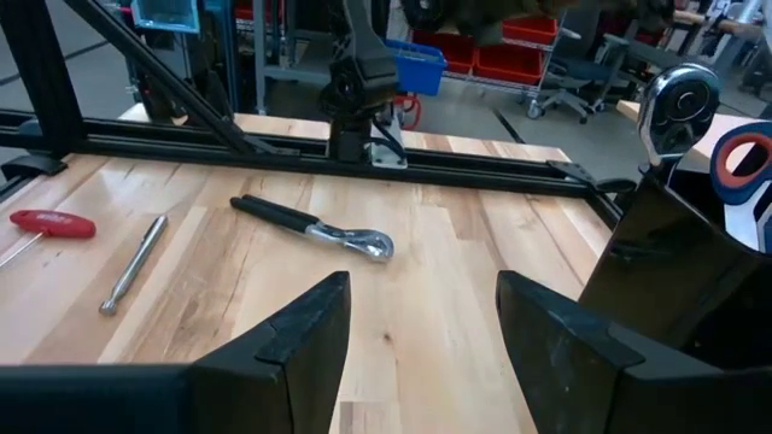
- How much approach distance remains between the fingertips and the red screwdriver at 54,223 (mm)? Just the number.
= 251
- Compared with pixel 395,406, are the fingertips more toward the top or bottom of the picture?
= top
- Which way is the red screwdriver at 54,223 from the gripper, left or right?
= left
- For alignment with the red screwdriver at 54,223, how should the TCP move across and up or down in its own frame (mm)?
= 334 to the left, 80 down
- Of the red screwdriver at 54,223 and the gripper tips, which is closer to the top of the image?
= the red screwdriver at 54,223
